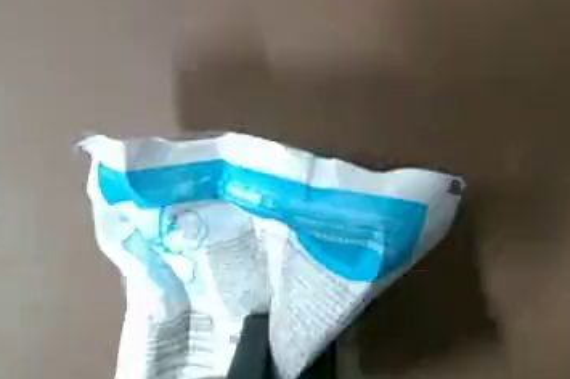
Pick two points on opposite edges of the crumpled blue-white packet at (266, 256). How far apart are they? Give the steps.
True size: about 7.5 cm
Endpoints: (121, 276), (447, 232)
Apparent size = sqrt((447 - 121)^2 + (276 - 232)^2) = 329 px
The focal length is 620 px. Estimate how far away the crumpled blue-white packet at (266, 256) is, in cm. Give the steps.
Distance = focal length * true size / apparent size = 620 * 7.5 / 329 = 14.1 cm
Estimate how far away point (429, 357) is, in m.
0.18
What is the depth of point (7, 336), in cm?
19.1
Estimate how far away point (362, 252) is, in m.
0.12
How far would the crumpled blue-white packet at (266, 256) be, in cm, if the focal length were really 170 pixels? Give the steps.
Distance = focal length * true size / apparent size = 170 * 7.5 / 329 = 3.9 cm
